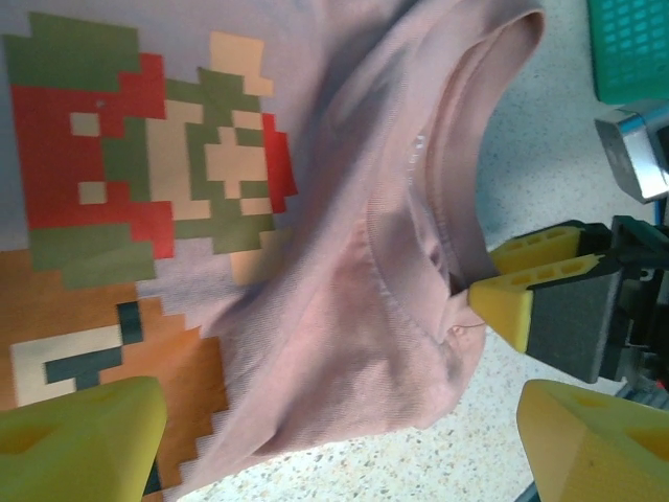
The range offset of point x=471, y=257 beyond the cloth at x=345, y=314 is 4.5 centimeters.
The range offset of point x=497, y=89 beyond point x=240, y=248 is 6.5 centimeters.
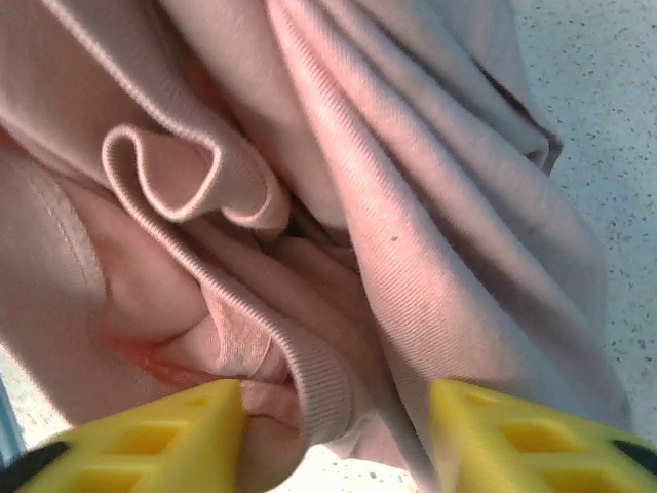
The range offset of point x=577, y=109 beyond point x=48, y=369 is 17.5 centimeters.
The range offset of point x=16, y=414 beyond point x=66, y=276 is 21.6 centimeters.
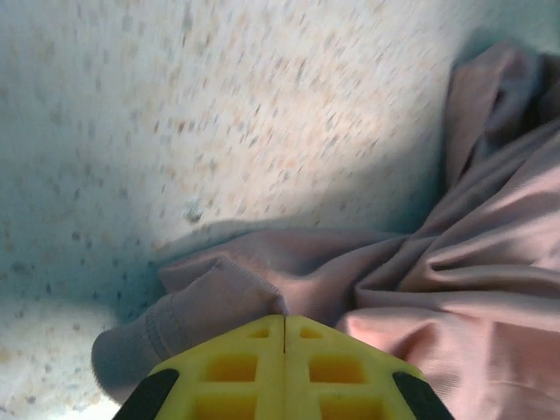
The range offset of the speckled table at x=175, y=131 beyond point x=26, y=79 is 2.7 centimeters.
The range offset of the t-shirt at x=472, y=289 beyond point x=8, y=128 is 4.4 centimeters.
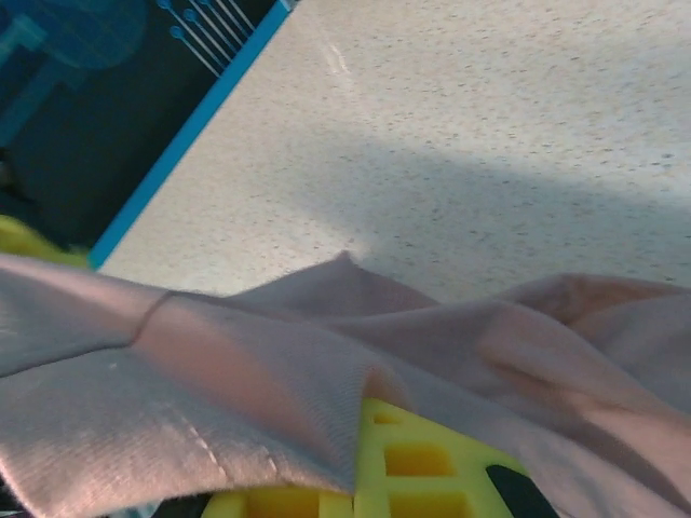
The range offset of point x=369, y=54 beyond point x=596, y=208 is 22.8 centimeters.
